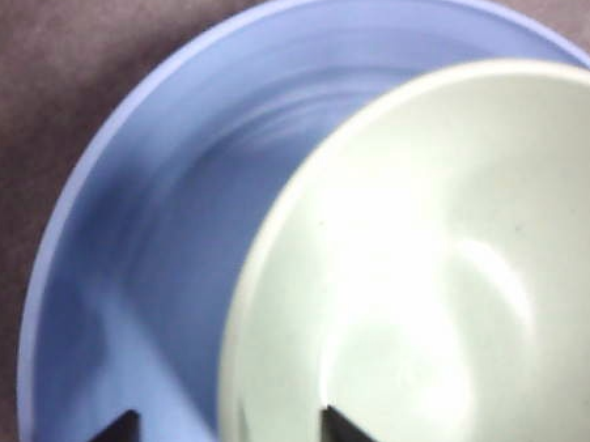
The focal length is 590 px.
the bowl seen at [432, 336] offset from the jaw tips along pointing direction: 0.047 meters
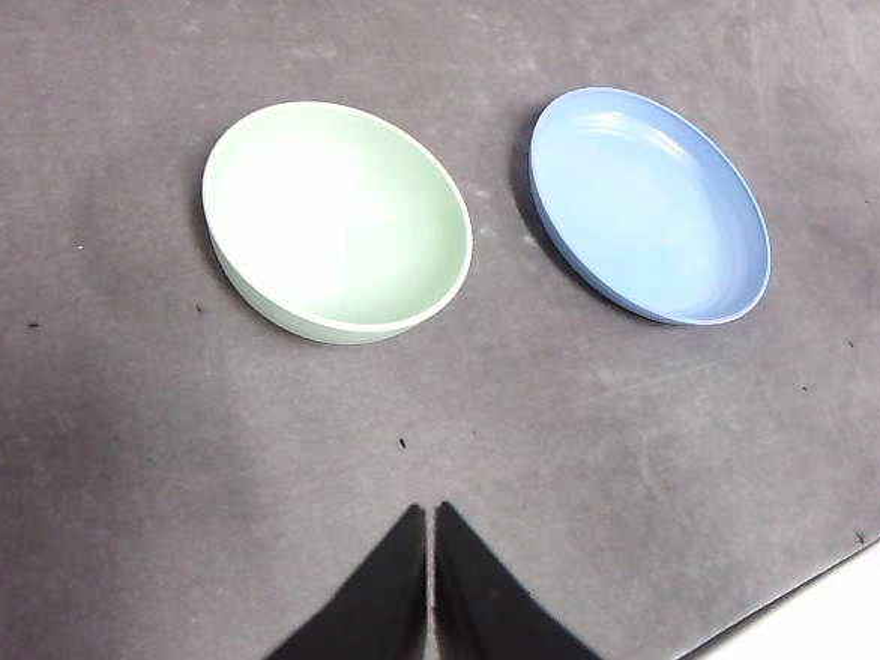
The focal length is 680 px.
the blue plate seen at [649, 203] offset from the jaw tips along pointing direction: 0.417 meters
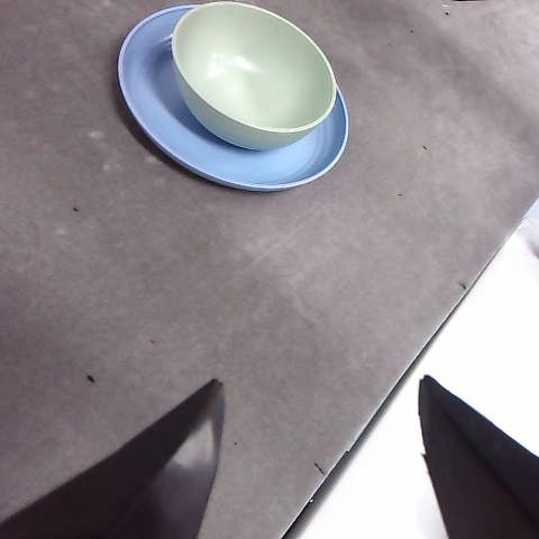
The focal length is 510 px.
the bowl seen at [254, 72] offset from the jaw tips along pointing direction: 0.411 meters
